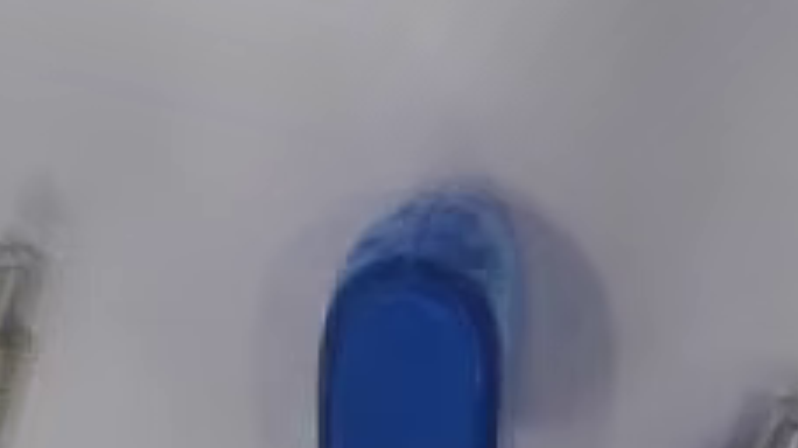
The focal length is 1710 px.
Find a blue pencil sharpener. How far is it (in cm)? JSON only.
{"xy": [421, 327], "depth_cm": 17.1}
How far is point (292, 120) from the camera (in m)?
0.205
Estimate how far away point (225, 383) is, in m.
0.212
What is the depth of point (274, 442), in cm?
21.2
